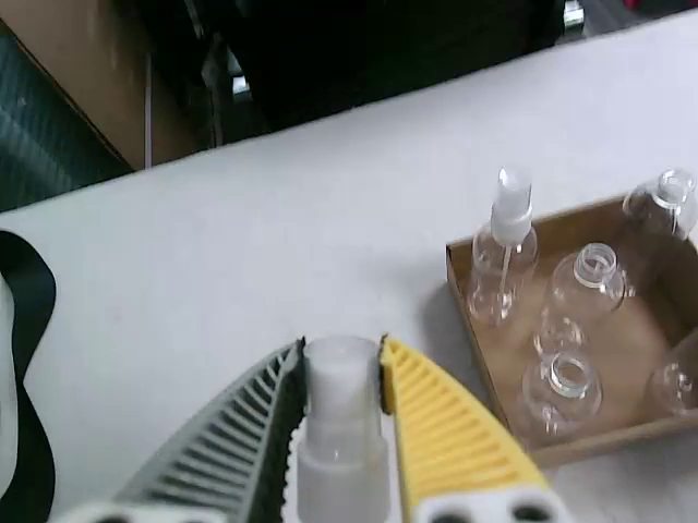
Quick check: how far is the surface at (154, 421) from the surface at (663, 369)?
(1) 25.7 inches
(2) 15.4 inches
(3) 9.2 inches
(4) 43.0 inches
(2)
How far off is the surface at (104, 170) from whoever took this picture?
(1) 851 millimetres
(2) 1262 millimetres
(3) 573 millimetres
(2)
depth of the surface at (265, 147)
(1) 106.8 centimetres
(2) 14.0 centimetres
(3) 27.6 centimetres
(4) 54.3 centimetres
(4)
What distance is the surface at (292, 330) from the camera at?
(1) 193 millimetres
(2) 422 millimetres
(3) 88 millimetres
(2)
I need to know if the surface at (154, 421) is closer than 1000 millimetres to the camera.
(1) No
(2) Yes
(2)
